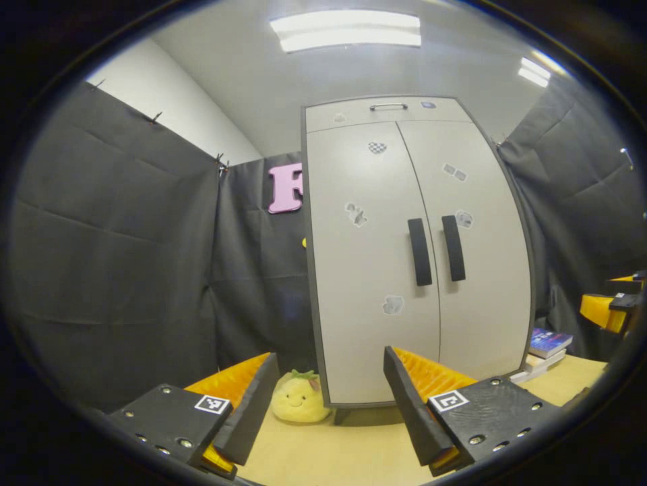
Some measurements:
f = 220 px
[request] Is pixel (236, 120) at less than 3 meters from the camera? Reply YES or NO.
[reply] YES
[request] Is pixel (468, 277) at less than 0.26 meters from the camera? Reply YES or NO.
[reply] NO
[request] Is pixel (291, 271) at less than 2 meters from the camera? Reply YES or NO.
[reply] YES
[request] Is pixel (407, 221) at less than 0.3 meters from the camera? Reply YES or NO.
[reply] NO
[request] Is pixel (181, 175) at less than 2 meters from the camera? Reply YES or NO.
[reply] YES
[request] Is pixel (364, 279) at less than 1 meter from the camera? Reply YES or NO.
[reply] YES
